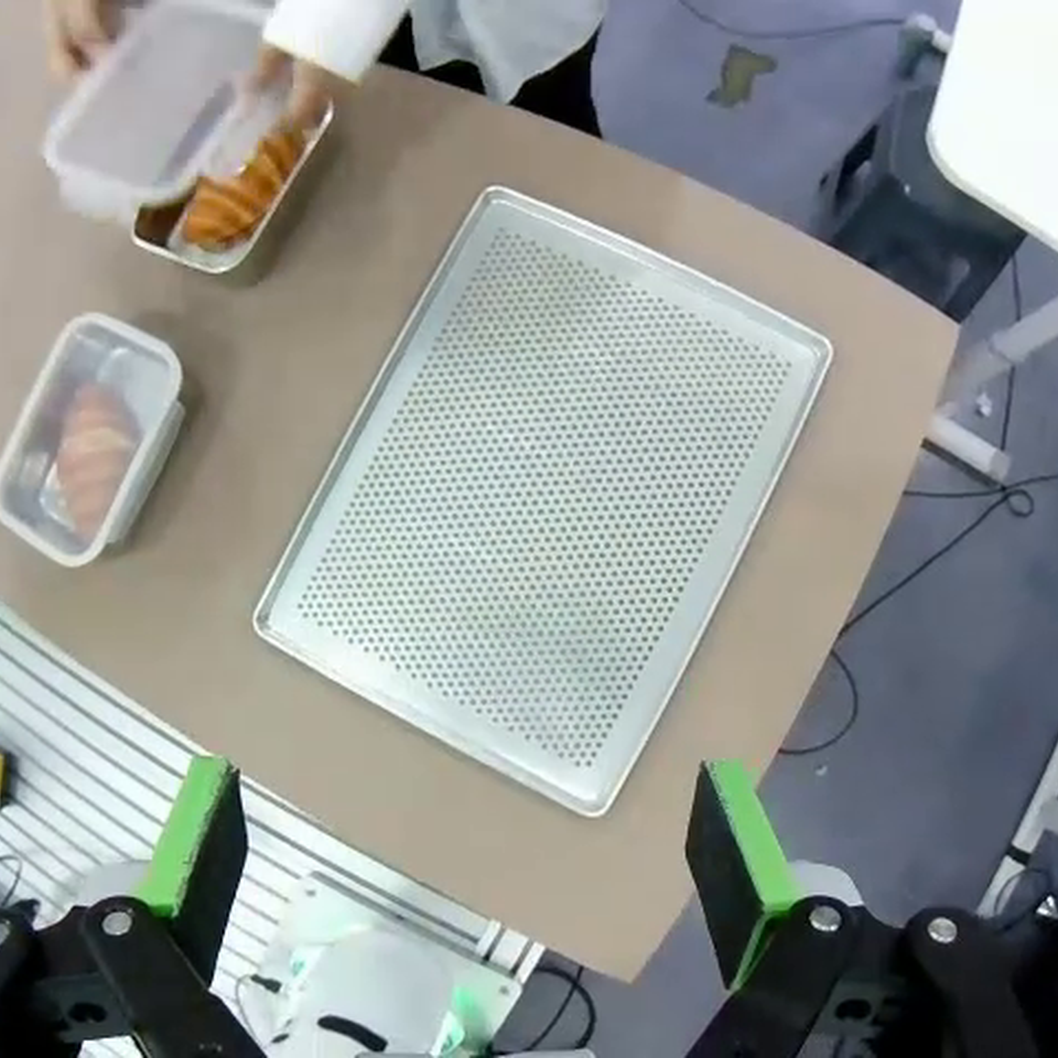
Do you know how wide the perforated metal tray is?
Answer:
308 millimeters or so.
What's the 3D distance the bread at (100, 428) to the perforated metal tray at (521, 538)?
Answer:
Around 358 millimeters.
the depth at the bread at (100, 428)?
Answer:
616 millimeters, roughly.
